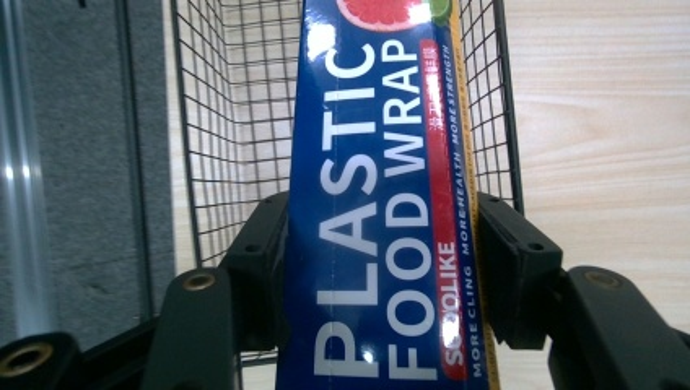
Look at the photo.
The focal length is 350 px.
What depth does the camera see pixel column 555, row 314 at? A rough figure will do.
7 cm
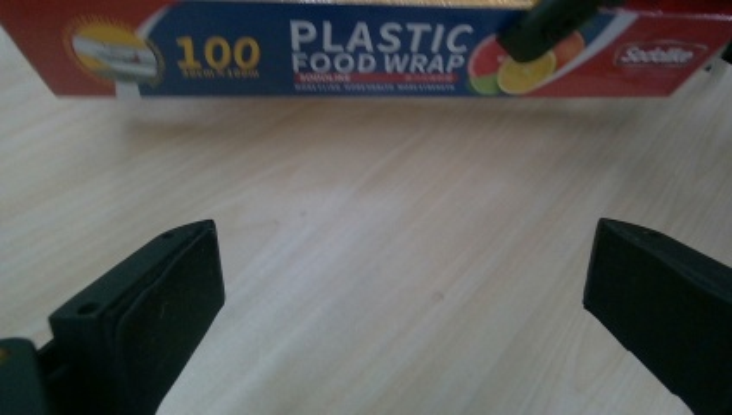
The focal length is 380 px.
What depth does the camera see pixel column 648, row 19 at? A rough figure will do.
19 cm
